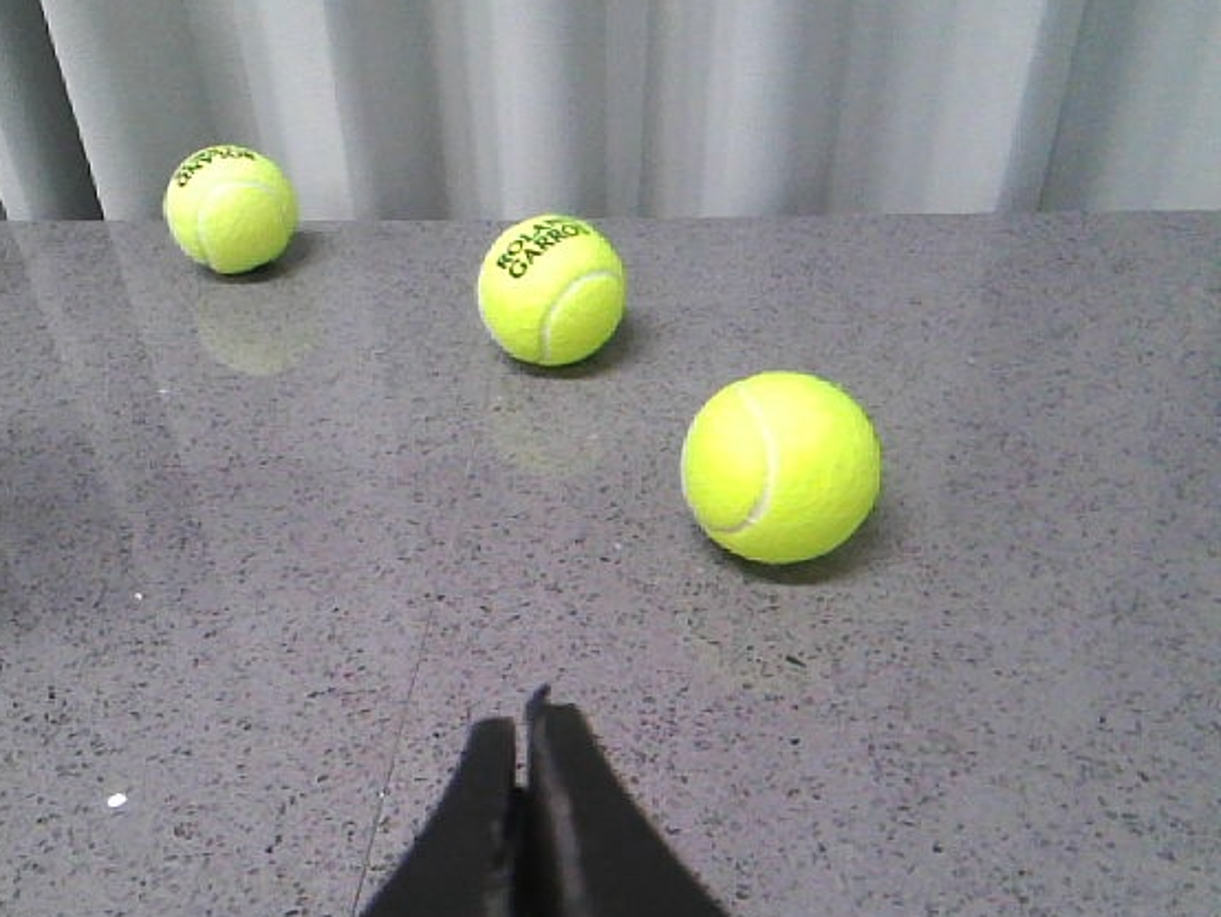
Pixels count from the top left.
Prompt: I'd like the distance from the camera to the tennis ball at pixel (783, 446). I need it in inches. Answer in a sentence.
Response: Looking through the camera, the tennis ball at pixel (783, 446) is about 13.8 inches away.

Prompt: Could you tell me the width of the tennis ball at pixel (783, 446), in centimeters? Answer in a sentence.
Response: The tennis ball at pixel (783, 446) has a width of 6.4 centimeters.

